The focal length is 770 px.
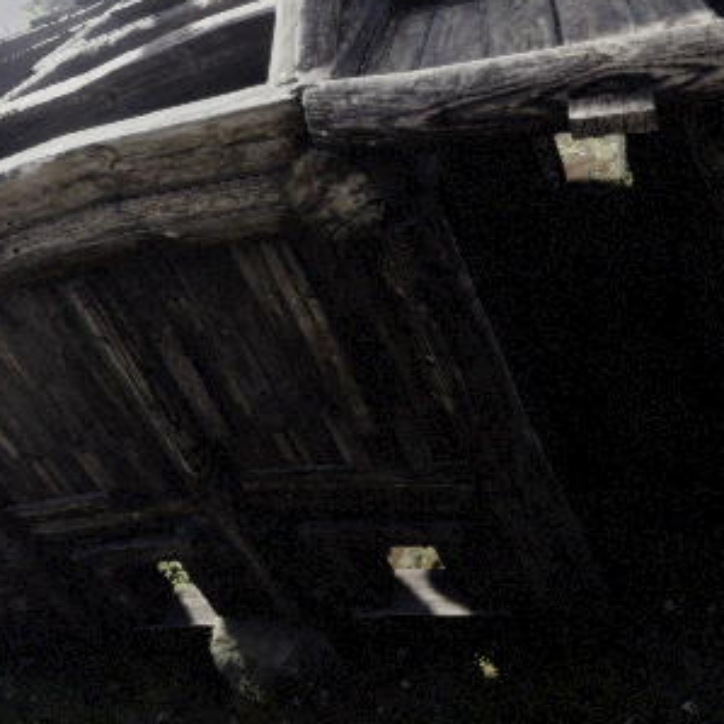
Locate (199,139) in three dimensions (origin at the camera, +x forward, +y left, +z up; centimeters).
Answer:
(458, 100, 136)

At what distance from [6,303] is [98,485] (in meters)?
1.96

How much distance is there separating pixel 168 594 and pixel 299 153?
5.39 meters

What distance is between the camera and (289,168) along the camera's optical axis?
456 cm

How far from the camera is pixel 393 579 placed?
7.33 m

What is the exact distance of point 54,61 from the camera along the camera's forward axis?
8.96 m

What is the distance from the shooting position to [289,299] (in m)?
5.16

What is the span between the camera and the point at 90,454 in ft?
21.8

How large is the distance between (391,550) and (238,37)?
5.28m

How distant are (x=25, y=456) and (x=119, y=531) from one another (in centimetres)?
113

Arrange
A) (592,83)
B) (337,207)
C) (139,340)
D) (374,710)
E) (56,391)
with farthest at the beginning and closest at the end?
(374,710)
(56,391)
(139,340)
(337,207)
(592,83)

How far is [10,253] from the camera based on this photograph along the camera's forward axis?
5.34 meters

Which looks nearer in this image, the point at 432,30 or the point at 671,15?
the point at 671,15

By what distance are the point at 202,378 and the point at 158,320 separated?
0.56 meters

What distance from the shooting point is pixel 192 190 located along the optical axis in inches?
189

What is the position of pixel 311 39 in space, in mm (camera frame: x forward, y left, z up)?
(4574, 319, 1961)

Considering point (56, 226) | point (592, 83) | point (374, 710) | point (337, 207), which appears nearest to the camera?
point (592, 83)

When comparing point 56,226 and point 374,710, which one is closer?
point 56,226

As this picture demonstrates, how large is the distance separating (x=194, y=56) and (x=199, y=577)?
15.6 feet

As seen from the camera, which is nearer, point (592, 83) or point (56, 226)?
point (592, 83)

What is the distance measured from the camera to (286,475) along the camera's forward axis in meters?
6.25

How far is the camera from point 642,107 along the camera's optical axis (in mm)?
3784

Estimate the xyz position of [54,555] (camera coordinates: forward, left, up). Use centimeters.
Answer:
(761, 306, -189)
